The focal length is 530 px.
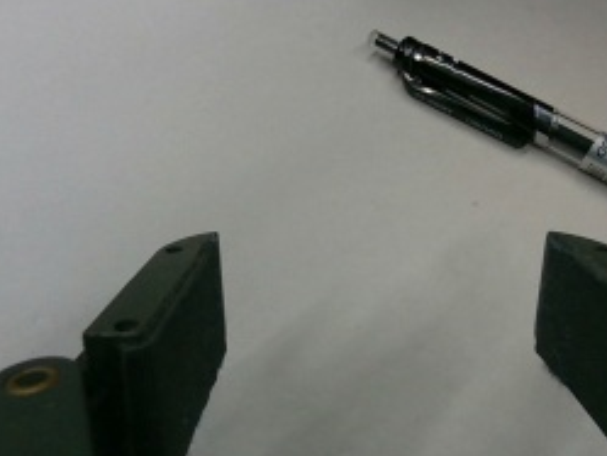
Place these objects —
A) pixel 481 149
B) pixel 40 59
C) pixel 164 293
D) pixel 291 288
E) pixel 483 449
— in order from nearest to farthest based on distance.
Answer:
pixel 164 293 < pixel 483 449 < pixel 291 288 < pixel 481 149 < pixel 40 59

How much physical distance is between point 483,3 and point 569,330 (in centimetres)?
14.6

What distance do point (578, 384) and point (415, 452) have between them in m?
0.042

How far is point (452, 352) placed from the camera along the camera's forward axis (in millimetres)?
123

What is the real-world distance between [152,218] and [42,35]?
89 millimetres

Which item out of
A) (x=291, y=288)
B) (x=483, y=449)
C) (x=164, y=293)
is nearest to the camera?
(x=164, y=293)

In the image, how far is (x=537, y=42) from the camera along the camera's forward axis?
0.179 m

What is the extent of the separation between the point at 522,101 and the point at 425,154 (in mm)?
32

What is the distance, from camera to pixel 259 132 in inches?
6.33

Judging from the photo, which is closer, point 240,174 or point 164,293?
point 164,293

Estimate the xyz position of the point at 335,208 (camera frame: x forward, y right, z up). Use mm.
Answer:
(146, 9, 5)

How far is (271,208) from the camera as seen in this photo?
14.6 cm

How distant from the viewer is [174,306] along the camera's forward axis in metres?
0.076

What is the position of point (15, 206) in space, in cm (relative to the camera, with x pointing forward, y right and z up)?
(15.0, -7.8, 0.6)

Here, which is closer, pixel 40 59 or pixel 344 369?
pixel 344 369

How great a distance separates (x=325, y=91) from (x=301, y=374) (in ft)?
0.297

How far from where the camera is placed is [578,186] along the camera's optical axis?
0.147 metres

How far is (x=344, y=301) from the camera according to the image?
0.131 meters

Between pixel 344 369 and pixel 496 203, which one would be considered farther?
pixel 496 203

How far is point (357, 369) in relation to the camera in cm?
12.2

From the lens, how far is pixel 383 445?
113 millimetres

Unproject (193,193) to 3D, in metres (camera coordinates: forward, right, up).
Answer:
(0.150, -0.030, 0.009)

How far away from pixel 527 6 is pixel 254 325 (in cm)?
15.4
